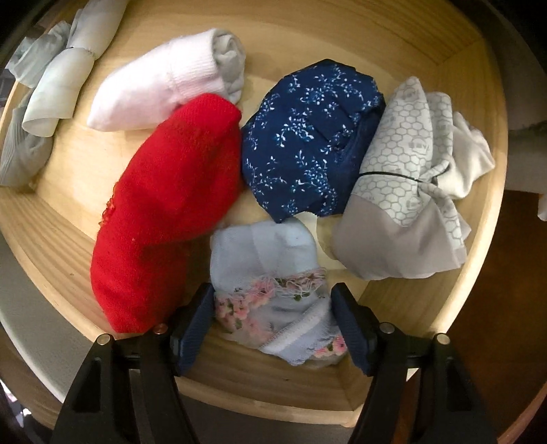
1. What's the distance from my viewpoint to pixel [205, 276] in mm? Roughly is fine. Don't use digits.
one hundred twenty-nine millimetres
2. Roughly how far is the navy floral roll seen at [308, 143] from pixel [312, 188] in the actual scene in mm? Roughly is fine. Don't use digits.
twenty millimetres
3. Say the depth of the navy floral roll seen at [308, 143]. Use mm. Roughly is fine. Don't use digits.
eighty-six millimetres
